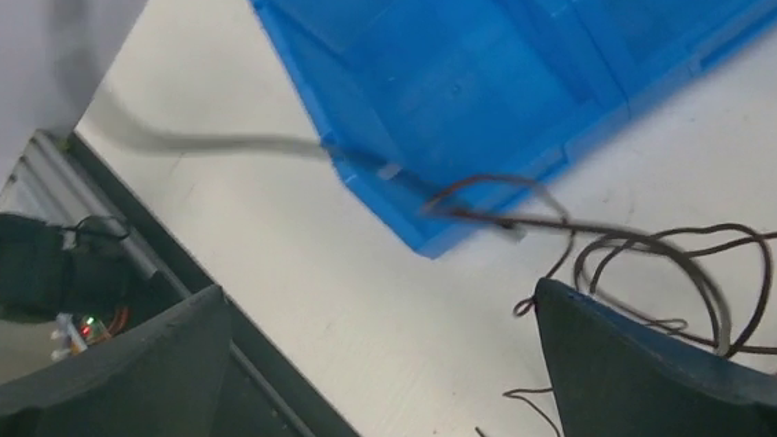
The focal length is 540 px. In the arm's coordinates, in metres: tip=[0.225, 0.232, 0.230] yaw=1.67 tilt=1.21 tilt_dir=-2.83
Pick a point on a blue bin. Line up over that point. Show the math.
Blue bin: pixel (461, 35)
Where the gripper would land: (554, 341)
Offset right in the picture ~ -0.050 m
Offset up in the picture ~ 0.235 m
Picture right, in the arm's axes = (cos(yaw), sin(yaw)) = (cos(1.67), sin(1.67)) = (-0.099, 0.995)
Picture up, in the arm's axes = (-sin(yaw), cos(yaw)) = (-0.995, -0.099)
Move = offset right * picture right + offset up * picture up = -0.050 * (-0.099, 0.995) + 0.235 * (-0.995, -0.099) = (-0.229, -0.073) m
Target = tip + move = (0.225, 0.232) + (-0.229, -0.073) = (-0.004, 0.159) m
Distance to move = sqrt((-0.229)**2 + (-0.073)**2) = 0.240 m
Lined up before moving (within 0.02 m)? 0.240 >= 0.02, so no
